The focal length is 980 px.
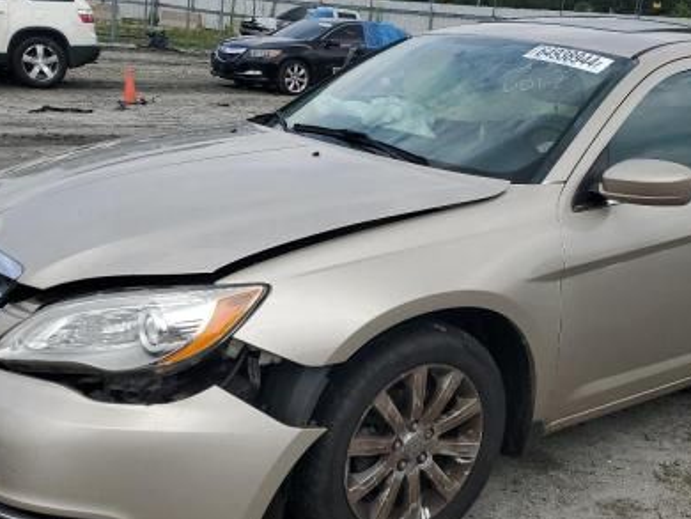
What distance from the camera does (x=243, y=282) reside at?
2.58 m

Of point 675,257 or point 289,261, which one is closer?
point 289,261

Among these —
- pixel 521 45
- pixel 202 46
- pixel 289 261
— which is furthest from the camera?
pixel 202 46

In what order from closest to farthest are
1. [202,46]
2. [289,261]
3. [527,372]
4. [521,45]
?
1. [289,261]
2. [527,372]
3. [521,45]
4. [202,46]

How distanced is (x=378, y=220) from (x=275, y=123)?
1413mm

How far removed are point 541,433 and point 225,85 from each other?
53.4 ft

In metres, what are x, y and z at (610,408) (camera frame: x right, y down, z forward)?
(0.98, 0.55, 3.52)

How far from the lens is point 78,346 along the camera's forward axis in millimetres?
2509

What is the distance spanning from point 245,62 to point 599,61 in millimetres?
14901

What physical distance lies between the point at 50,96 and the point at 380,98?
11799 mm

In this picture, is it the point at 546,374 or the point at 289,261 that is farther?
the point at 546,374

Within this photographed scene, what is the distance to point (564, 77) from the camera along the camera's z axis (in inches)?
141

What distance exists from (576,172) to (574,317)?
0.49 meters

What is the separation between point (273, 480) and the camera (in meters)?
2.56

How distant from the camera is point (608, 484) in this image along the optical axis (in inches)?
140

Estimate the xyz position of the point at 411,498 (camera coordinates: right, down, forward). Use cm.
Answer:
(20, 73, 296)

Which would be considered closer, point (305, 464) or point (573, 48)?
point (305, 464)

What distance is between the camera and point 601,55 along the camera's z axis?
3.65 m

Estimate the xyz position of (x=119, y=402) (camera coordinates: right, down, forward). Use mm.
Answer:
(-556, 356, 2472)

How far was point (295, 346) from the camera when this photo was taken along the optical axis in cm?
257

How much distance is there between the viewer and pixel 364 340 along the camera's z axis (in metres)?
2.67

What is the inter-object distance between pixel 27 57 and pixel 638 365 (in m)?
13.5

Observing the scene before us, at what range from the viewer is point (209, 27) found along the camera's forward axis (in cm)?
4203
